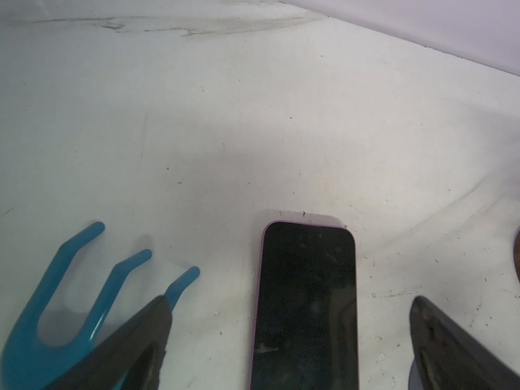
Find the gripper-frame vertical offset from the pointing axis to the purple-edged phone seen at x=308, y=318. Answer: down by 2.5 inches
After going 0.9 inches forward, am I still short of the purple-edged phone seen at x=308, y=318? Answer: yep
